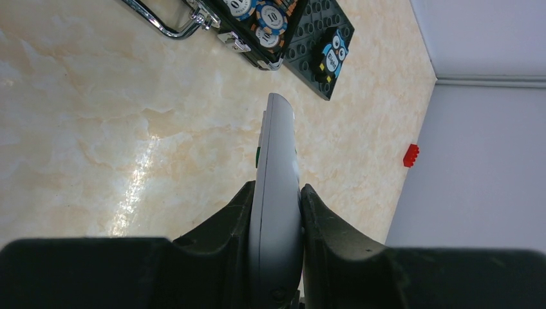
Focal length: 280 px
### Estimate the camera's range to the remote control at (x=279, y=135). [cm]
Approx. 14.7 centimeters

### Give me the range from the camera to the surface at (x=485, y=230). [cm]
Approx. 75.4 centimeters

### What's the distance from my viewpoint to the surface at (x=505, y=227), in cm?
Approx. 73.1 centimeters

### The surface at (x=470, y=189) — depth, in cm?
Approx. 80.0 centimeters

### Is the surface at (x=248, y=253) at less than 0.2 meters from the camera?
Yep

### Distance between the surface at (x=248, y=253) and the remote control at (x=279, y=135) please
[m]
Approx. 0.072 meters

